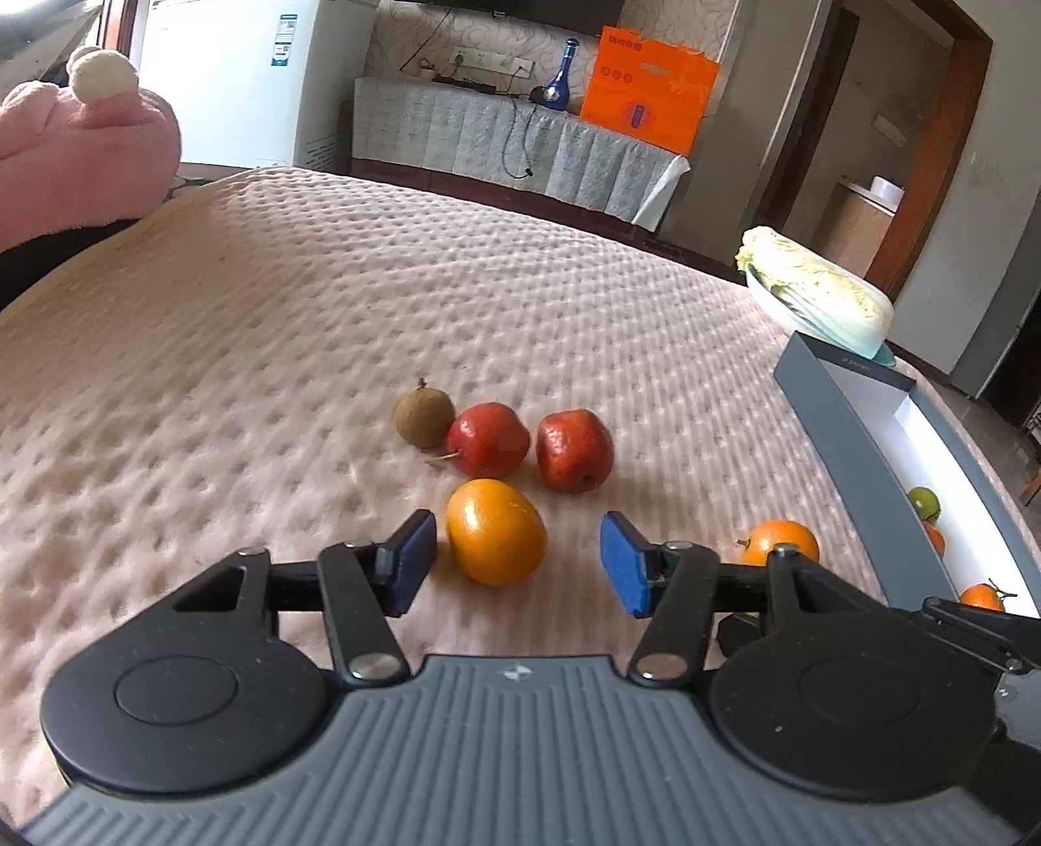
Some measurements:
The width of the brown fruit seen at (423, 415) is 2.4 centimeters.
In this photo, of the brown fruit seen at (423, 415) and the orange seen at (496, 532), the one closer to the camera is the orange.
